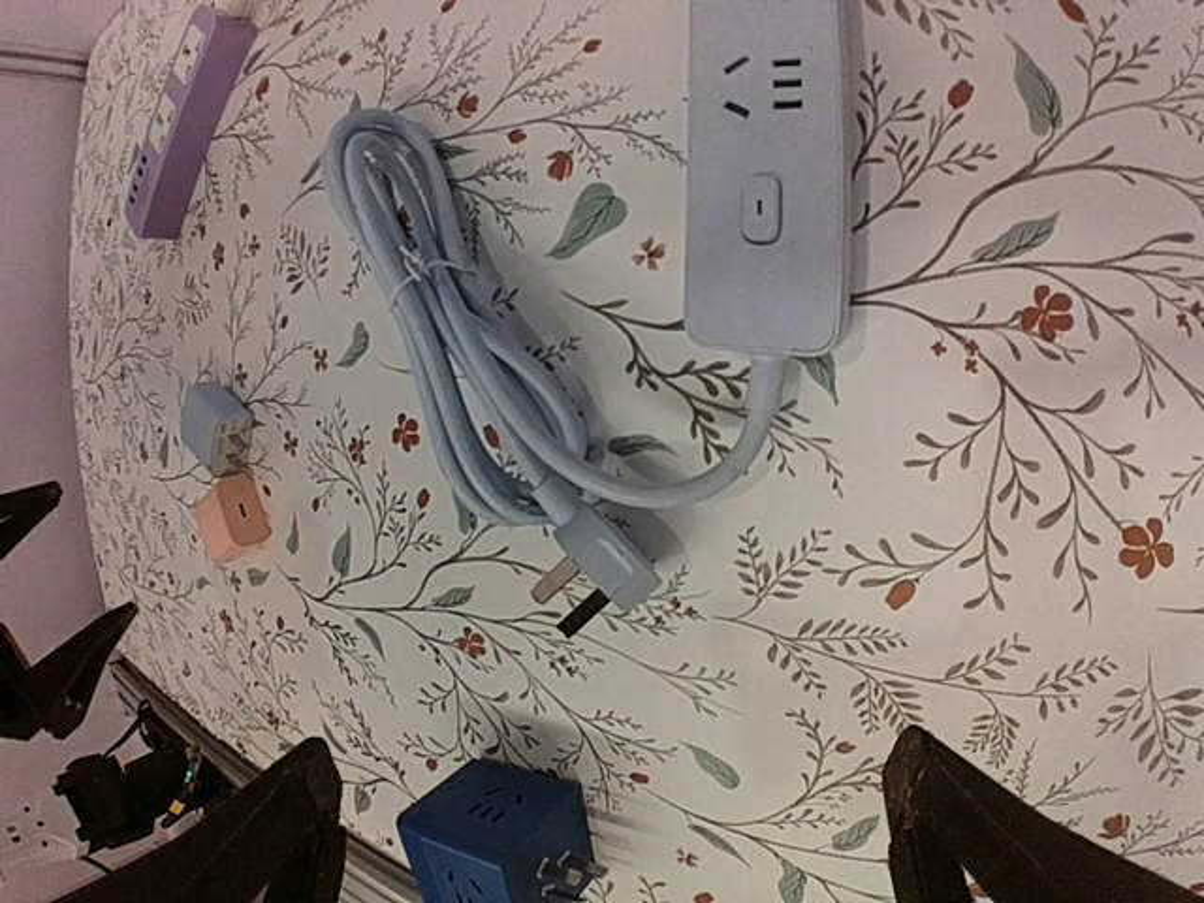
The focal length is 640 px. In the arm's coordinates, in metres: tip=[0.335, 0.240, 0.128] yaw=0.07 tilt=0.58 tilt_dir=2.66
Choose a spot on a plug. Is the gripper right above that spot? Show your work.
Plug: pixel (599, 550)
Where the gripper would land: (794, 563)
Gap right in the picture ≈ -0.052 m
Gap up in the picture ≈ 0.009 m
Picture right, in the arm's axes = (cos(yaw), sin(yaw)) = (cos(0.07), sin(0.07)) = (0.998, 0.070)
Picture up, in the arm's axes = (-sin(yaw), cos(yaw)) = (-0.070, 0.998)
Move = gap right × picture right + gap up × picture up = -0.052 × (0.998, 0.070) + 0.009 × (-0.070, 0.998) = (-0.053, 0.005) m
New position = tip + move = (0.335, 0.240) + (-0.053, 0.005) = (0.282, 0.245) m
Length of the move = √((-0.053)² + 0.005²) = 0.053 m
Lined up (within 0.02 m)? 0.053 ≥ 0.02, so no
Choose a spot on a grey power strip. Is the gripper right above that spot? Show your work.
Grey power strip: pixel (772, 192)
Where the gripper would land: (794, 563)
Gap right in the picture ≈ 0.002 m
Gap up in the picture ≈ 0.108 m
Picture right, in the arm's axes = (cos(yaw), sin(yaw)) = (cos(0.07), sin(0.07)) = (0.998, 0.070)
Picture up, in the arm's axes = (-sin(yaw), cos(yaw)) = (-0.070, 0.998)
Move = gap right × picture right + gap up × picture up = 0.002 × (0.998, 0.070) + 0.108 × (-0.070, 0.998) = (-0.006, 0.108) m
New position = tip + move = (0.335, 0.240) + (-0.006, 0.108) = (0.329, 0.348) m
Length of the move = √((-0.006)² + 0.108²) = 0.108 m
Lined up (within 0.02 m)? 0.108 ≥ 0.02, so no
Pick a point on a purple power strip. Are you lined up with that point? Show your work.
Purple power strip: pixel (215, 46)
Where the gripper would land: (794, 563)
Gap right in the picture ≈ -0.309 m
Gap up in the picture ≈ 0.269 m
Picture right, in the arm's axes = (cos(yaw), sin(yaw)) = (cos(0.07), sin(0.07)) = (0.998, 0.070)
Picture up, in the arm's axes = (-sin(yaw), cos(yaw)) = (-0.070, 0.998)
Move = gap right × picture right + gap up × picture up = -0.309 × (0.998, 0.070) + 0.269 × (-0.070, 0.998) = (-0.327, 0.247) m
New position = tip + move = (0.335, 0.240) + (-0.327, 0.247) = (0.008, 0.487) m
Length of the move = √((-0.327)² + 0.247²) = 0.410 m
Lined up (within 0.02 m)? 0.410 ≥ 0.02, so no
